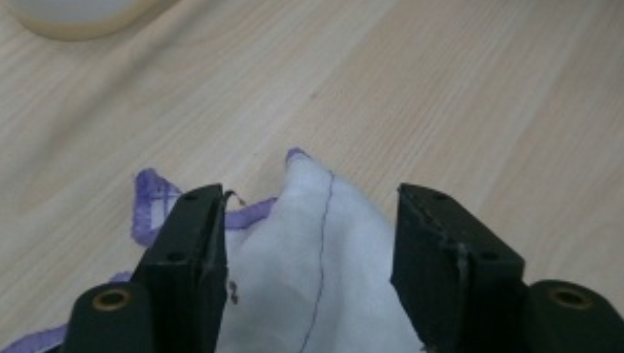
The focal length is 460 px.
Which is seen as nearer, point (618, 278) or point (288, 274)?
point (288, 274)

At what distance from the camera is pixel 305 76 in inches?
7.86

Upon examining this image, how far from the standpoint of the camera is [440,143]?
194 millimetres

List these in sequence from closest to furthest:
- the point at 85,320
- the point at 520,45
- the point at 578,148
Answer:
the point at 85,320, the point at 578,148, the point at 520,45

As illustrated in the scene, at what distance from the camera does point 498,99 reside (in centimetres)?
21.0

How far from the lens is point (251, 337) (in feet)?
0.353

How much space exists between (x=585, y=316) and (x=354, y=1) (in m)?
0.191

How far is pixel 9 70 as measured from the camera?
180mm

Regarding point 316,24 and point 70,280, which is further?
point 316,24

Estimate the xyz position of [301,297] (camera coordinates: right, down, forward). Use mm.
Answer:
(-3, 33, 126)

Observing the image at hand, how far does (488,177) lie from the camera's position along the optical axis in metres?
0.190

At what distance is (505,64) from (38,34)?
0.688 feet

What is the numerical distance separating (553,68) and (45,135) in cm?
22.5

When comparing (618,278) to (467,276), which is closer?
(467,276)

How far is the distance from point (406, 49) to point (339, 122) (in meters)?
0.054

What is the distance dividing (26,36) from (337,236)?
6.38 inches

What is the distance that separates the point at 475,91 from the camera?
21.0 centimetres

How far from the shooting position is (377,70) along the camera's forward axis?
0.679 ft

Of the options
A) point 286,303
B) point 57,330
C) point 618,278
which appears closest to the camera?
point 286,303

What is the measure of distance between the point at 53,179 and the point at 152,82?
0.056 metres

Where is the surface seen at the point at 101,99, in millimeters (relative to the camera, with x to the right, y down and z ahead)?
(-85, -31, 179)

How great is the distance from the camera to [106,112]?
17.7 cm

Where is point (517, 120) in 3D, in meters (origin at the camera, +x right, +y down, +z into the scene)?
(0.089, -0.024, 0.205)
